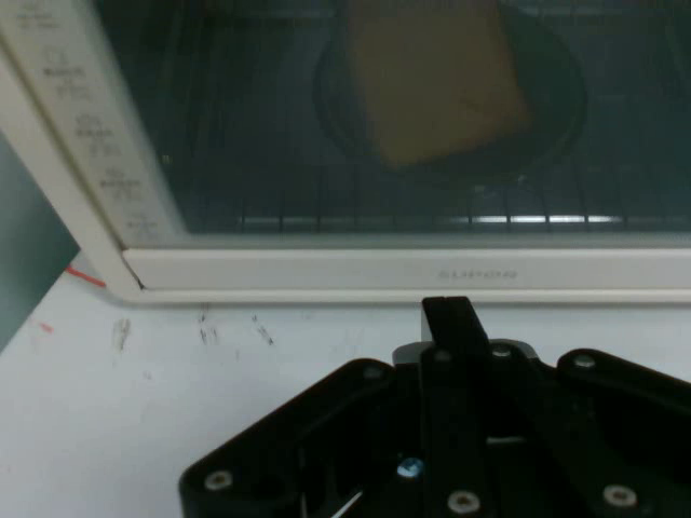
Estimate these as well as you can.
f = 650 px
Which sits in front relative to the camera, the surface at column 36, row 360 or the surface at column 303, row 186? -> the surface at column 303, row 186
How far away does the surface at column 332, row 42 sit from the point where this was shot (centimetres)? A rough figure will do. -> around 27 cm
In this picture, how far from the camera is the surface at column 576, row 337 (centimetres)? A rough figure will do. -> around 40 cm
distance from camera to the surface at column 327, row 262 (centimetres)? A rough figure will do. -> around 37 cm
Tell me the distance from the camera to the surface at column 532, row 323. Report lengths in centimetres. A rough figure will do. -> around 40 cm
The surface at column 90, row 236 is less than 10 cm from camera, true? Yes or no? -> no
